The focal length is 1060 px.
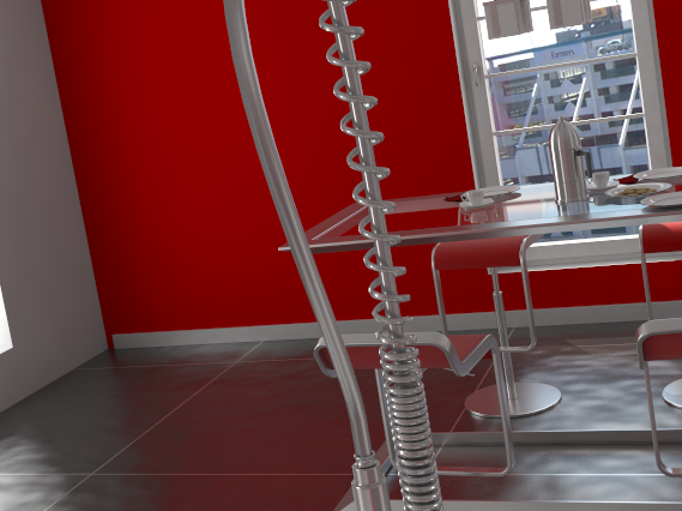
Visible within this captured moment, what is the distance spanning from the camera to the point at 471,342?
3.09 m

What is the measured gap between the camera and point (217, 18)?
5.99 metres

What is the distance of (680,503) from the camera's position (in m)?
3.46

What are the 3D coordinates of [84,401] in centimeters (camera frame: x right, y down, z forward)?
(-138, 78, 571)

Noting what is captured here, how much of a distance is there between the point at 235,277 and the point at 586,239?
6.69 feet

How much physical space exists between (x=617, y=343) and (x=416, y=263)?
47.3 inches

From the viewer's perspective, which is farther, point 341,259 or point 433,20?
point 341,259

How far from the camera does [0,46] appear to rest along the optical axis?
5.95 meters

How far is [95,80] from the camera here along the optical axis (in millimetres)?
6344

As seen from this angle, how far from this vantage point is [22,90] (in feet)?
20.1

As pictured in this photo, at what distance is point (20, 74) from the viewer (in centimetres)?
611

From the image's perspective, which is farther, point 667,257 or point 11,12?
point 11,12

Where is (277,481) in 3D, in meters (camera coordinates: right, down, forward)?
(-0.25, 0.89, 4.24)

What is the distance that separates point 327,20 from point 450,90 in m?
0.78

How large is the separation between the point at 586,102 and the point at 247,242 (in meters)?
2.09

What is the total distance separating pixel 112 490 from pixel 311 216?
2192mm

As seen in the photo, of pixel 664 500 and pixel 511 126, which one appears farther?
pixel 511 126

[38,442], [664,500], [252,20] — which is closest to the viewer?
[664,500]

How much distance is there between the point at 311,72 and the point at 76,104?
1564 mm

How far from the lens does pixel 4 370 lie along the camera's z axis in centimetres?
580

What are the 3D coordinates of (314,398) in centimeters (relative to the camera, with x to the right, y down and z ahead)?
(-13, 69, 516)

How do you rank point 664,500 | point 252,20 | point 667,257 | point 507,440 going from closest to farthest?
1. point 507,440
2. point 664,500
3. point 667,257
4. point 252,20

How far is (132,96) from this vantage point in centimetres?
629
